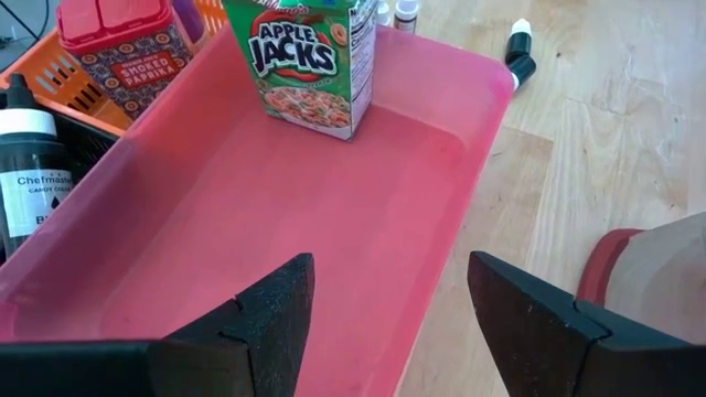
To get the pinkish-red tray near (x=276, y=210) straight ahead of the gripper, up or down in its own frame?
down

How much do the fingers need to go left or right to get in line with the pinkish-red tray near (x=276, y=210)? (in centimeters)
left by 6.6

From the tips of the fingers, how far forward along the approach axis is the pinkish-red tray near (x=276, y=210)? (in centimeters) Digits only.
13.3

